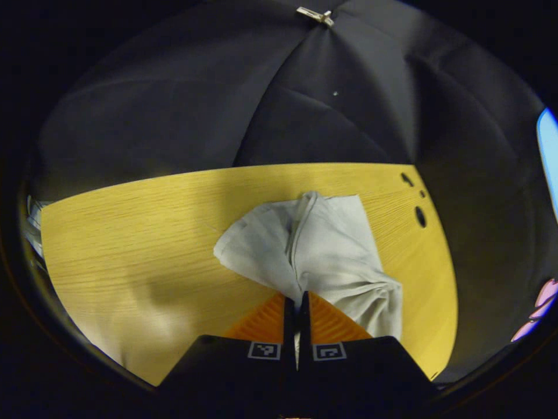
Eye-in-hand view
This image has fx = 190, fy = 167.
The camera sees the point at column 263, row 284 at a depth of 0.147 m.
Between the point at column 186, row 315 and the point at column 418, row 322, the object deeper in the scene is the point at column 418, row 322.
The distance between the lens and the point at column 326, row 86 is 0.369 m.
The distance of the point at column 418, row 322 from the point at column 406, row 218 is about 0.237 m.
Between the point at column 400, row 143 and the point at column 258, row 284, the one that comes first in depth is the point at column 258, row 284.
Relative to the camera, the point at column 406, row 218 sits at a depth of 0.297 m.
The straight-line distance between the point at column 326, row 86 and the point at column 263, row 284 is 0.501 m.
